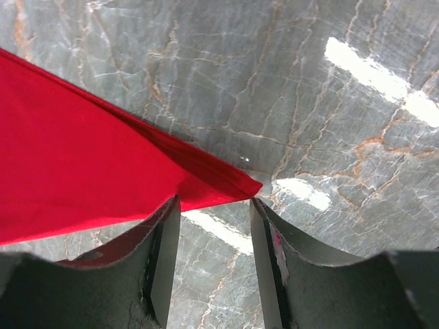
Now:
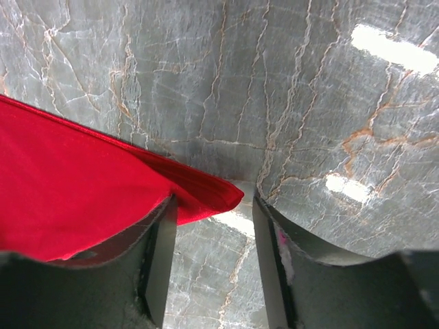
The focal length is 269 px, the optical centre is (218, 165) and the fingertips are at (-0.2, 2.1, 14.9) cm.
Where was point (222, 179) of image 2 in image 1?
[240, 168]
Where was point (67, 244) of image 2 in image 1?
[63, 221]
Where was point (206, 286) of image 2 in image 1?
[202, 270]
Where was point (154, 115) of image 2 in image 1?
[185, 101]
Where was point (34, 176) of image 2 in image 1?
[43, 147]
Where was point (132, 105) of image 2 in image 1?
[164, 89]
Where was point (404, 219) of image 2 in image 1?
[395, 219]
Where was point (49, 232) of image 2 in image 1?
[46, 207]
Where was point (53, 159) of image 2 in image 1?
[68, 131]
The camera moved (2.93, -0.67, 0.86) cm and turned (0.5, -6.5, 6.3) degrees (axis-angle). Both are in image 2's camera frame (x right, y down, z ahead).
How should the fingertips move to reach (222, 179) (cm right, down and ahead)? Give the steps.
In image 1: (240, 168)
Lens distortion: small
Corrected for the turn = (240, 168) rotated by (-0.5, 6.5, -6.3) degrees = (271, 166)
Shift in x = 271 − 222 = 49 px
Pixels from centre = 271 − 218 = 53 px
Depth = (focal length × move right − pixels from centre × move ahead) / shift = (269 × 2.93 − 53 × 0.86) / 49 = (788.17 − 45.58) / 49 = 742.59 / 49 = 15.2 cm
Right of the camera = (x − centre x) × depth / focal length = (222 − 218) × 15.2 / 269 = 0.2 cm
Down from the camera = (y − centre y) × depth / focal length = (179 − 165) × 15.2 / 269 = 0.8 cm
Offset = (right, down, depth) − fingertips = (0.2, 0.8, 15.2) − (-0.2, 2.1, 14.9) = (0.4, -1.3, 0.3) cm
Between the fingers? maybe
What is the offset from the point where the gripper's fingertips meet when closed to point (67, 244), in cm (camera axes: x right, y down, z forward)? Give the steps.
In image 1: (63, 221)
Lens distortion: small
Corrected for the turn = (63, 221) rotated by (-0.5, 6.5, -6.3) degrees = (108, 235)
Shift in x = 108 − 67 = 41 px
Pixels from centre = 108 − 218 = -110 px
Depth = (focal length × move right − pixels from centre × move ahead) / shift = (269 × 2.93 − (-110) × 0.86) / 41 = (788.17 − (-94.6)) / 41 = 882.77 / 41 = 21.5 cm
Right of the camera ≈ -12.2 cm
Down from the camera ≈ 6.4 cm
Offset = (right, down, depth) − fingertips = (-12.2, 6.4, 21.5) − (-0.2, 2.1, 14.9) = (-12.0, 4.3, 6.6) cm
Between the fingers? no
